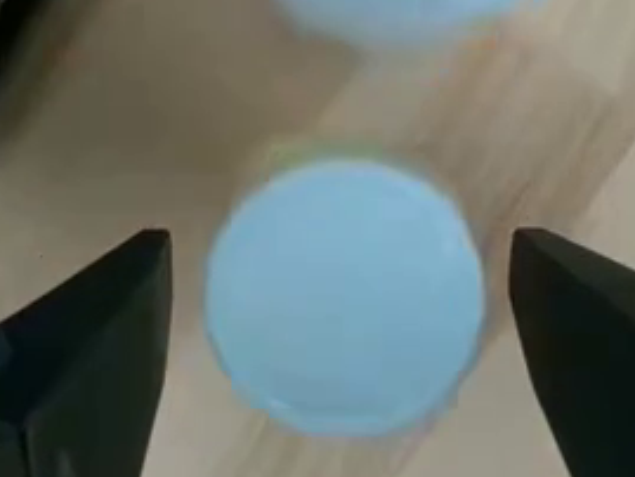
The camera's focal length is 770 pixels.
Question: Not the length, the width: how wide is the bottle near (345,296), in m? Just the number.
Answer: 0.027

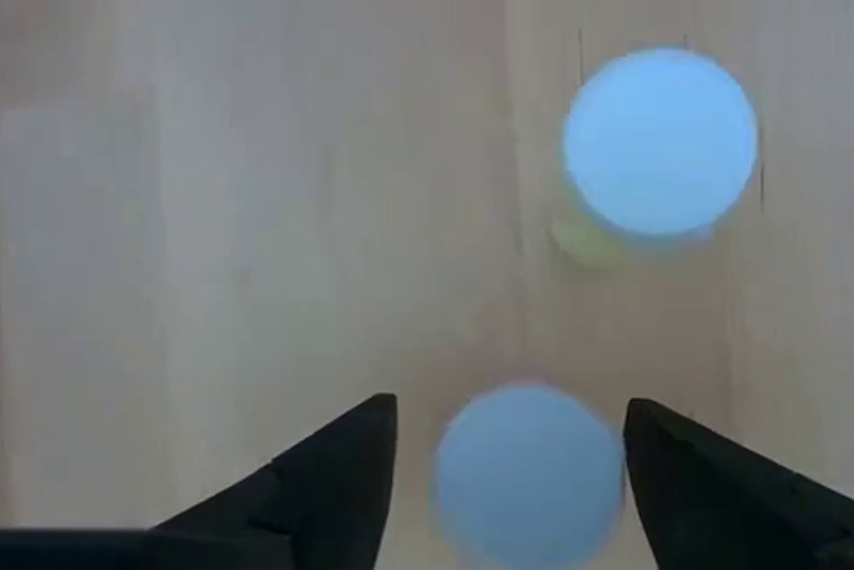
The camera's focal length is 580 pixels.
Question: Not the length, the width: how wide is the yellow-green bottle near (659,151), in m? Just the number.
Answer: 0.026

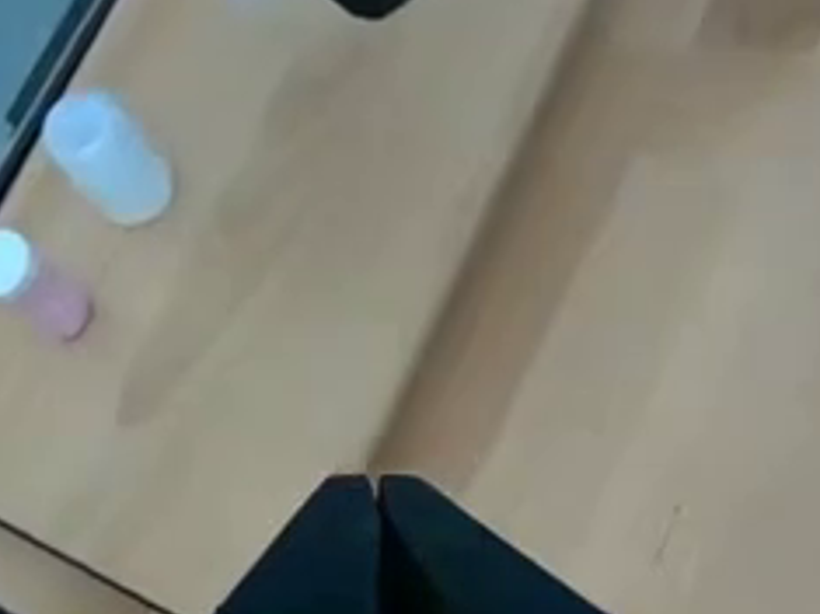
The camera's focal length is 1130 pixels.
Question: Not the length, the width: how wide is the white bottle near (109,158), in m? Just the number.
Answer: 0.036

